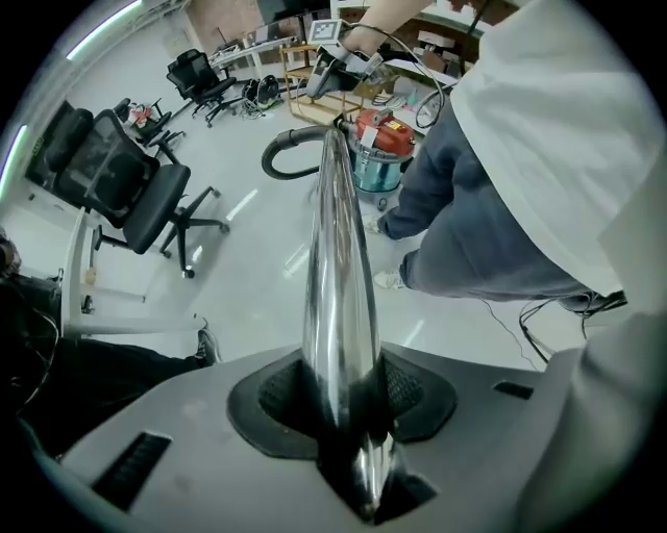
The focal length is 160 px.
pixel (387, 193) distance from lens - 812 millimetres
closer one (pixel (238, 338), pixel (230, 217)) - pixel (238, 338)
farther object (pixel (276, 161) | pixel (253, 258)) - pixel (276, 161)
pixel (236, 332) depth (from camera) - 752 millimetres
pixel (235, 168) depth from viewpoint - 1057 millimetres
